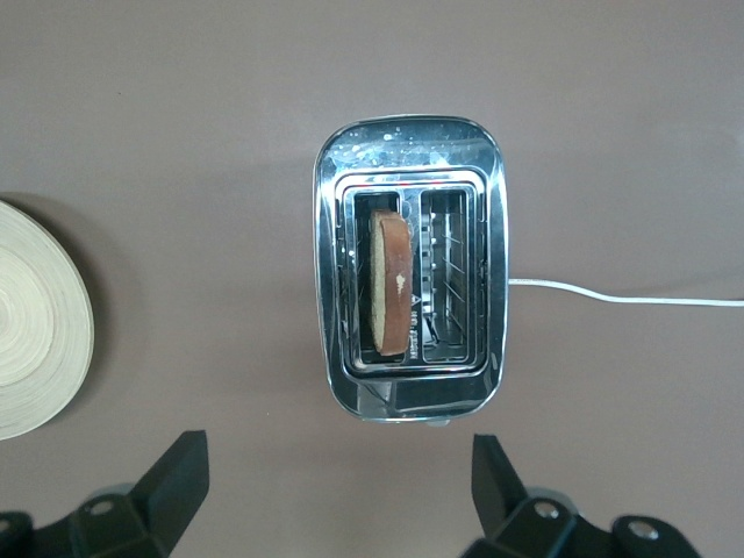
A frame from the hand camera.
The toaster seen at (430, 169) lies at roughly 0.345m from the camera.
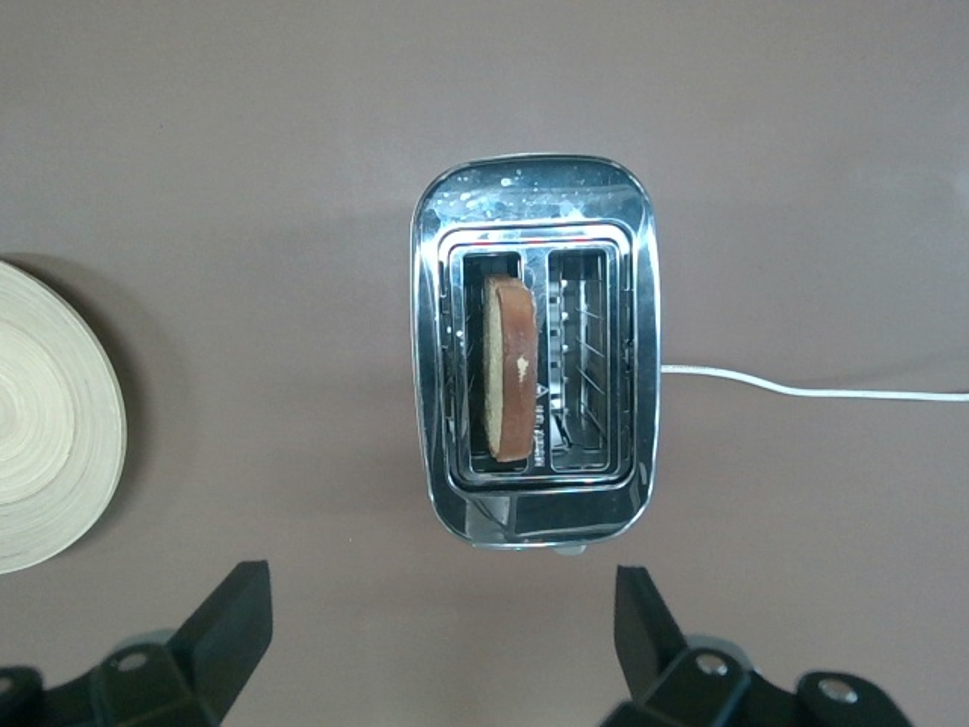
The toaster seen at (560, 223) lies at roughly 0.351m from the camera.
